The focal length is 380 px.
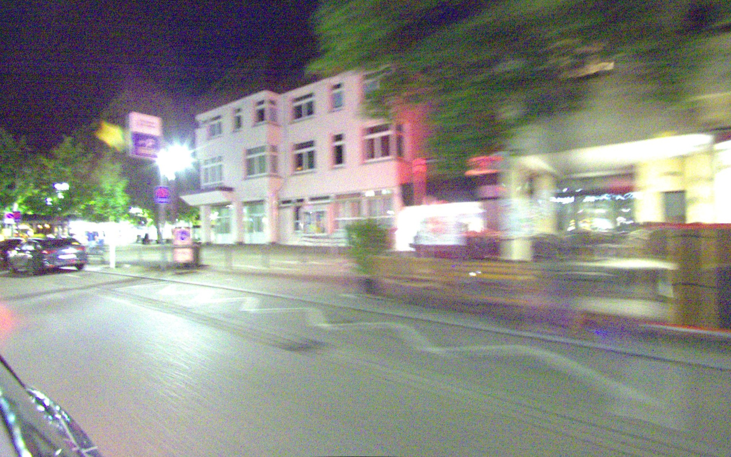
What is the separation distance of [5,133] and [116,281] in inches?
780

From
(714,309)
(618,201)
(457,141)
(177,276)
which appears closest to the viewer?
(714,309)

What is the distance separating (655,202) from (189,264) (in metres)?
16.9

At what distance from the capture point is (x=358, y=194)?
80.9 feet

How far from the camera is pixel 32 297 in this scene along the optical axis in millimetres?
9870

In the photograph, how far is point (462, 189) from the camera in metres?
20.4

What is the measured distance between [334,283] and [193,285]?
13.6 feet

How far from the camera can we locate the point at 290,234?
28083 millimetres

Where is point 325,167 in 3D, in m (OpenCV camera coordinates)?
(-2.37, -3.94, 25.97)

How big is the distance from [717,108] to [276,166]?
2517cm

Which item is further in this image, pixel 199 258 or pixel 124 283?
pixel 199 258

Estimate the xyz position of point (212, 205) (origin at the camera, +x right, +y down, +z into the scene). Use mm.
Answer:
(-11968, -1713, 30795)

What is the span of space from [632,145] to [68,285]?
56.1ft

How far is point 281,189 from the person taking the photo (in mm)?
28632

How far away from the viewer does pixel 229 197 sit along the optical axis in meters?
29.9

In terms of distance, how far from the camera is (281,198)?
28643 mm

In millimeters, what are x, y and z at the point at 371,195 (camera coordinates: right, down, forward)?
(757, -2018, 24500)

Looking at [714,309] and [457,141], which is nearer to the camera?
[714,309]

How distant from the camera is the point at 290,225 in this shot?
28.1m

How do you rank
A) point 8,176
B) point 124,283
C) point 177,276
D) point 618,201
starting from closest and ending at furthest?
point 124,283, point 177,276, point 618,201, point 8,176

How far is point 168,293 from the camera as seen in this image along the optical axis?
9.94m

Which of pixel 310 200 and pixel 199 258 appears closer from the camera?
pixel 199 258

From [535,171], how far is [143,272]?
1503cm
